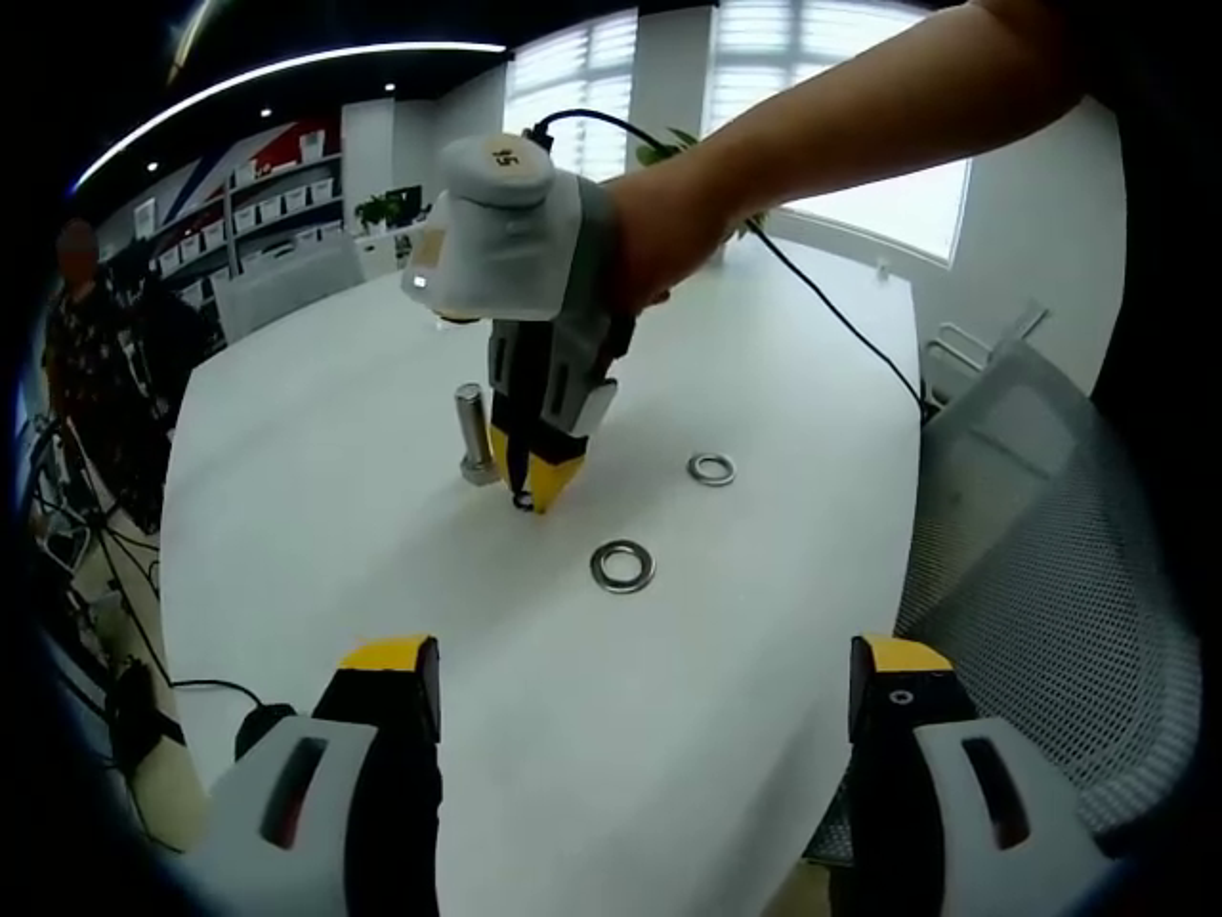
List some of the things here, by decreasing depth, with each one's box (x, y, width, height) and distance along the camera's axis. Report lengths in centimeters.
green potted plant: [355, 195, 46, 38], 208.0 cm
metal washer: [687, 453, 50, 34], 29.6 cm
silver metal bolt: [454, 382, 44, 103], 26.2 cm
metal washer: [590, 539, 67, 55], 22.4 cm

